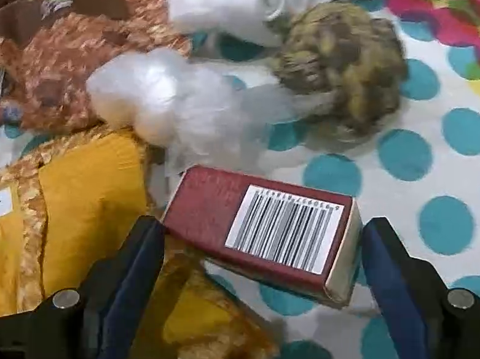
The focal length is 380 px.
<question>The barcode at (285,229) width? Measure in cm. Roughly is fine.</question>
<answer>roughly 2 cm</answer>
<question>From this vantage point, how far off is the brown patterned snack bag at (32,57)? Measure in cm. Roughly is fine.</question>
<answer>roughly 17 cm</answer>
